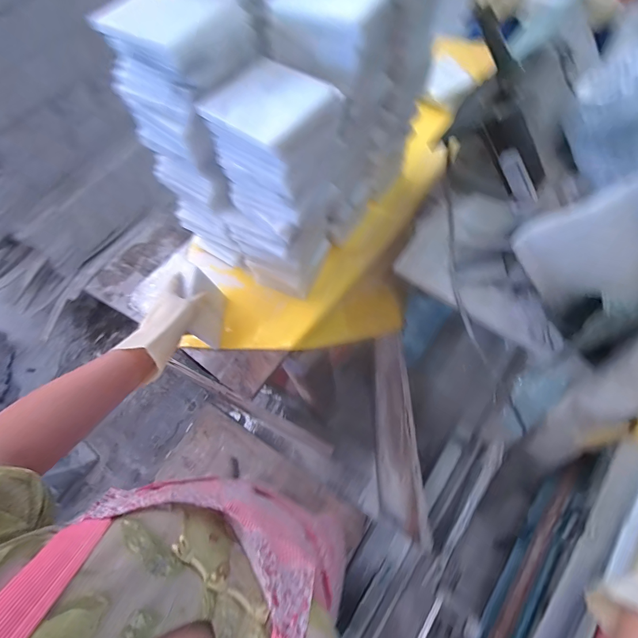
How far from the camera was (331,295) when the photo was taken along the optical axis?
0.60 m

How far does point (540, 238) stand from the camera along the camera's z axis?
42.2 centimetres

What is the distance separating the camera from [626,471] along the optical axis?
50.7 cm

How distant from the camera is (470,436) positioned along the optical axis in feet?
3.36

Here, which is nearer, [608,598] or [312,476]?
[608,598]

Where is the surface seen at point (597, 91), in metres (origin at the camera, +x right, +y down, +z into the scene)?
(0.314, -0.257, 0.392)

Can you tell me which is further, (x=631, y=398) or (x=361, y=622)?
(x=361, y=622)

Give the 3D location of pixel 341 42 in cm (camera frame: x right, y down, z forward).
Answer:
(2.3, -27.9, 35.2)

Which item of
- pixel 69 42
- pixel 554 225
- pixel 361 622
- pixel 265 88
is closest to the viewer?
pixel 265 88

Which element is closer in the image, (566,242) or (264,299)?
(566,242)

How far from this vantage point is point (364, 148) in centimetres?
51.8

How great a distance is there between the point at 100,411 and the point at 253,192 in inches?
12.24

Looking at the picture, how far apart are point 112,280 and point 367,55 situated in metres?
1.26

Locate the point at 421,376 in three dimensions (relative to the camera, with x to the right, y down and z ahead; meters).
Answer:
(0.406, 0.230, 1.382)

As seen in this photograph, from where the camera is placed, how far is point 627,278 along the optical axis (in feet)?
1.36

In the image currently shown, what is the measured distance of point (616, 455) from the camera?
54.9 centimetres

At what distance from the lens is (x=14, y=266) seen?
1210mm

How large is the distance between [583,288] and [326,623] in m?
0.45

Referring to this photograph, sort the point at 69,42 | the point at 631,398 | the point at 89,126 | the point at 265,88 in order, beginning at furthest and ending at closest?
the point at 89,126 → the point at 69,42 → the point at 631,398 → the point at 265,88

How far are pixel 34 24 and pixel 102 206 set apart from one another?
0.53 meters

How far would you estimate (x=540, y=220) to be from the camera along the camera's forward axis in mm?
412

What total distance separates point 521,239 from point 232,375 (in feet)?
1.48

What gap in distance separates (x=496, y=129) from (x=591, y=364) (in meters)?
0.37
